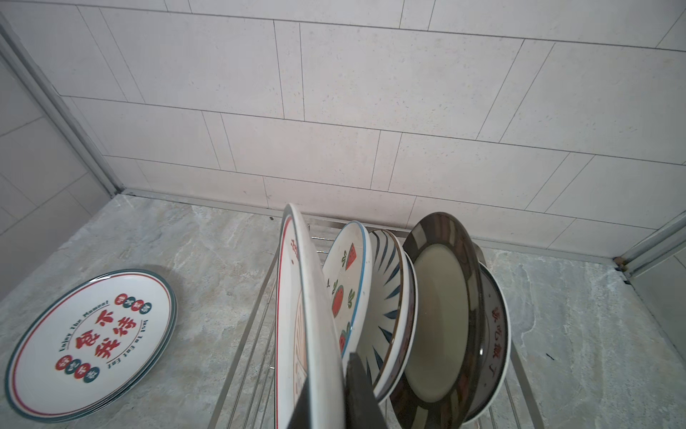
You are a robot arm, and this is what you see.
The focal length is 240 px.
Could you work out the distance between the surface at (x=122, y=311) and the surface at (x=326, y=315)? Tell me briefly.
Straight line: 47.2 centimetres.
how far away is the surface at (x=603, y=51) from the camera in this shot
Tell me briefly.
Roughly 30.5 centimetres.
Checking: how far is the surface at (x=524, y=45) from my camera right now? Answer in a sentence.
I'd say 31.3 centimetres.
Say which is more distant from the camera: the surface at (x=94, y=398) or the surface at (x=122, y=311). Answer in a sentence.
The surface at (x=122, y=311) is deeper.
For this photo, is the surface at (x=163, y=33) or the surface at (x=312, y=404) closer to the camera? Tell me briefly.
The surface at (x=312, y=404), it seems.
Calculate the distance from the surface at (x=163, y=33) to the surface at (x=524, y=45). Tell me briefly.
Approximately 51.6 centimetres.
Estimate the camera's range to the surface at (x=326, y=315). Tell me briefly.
Maybe 7.5 centimetres.
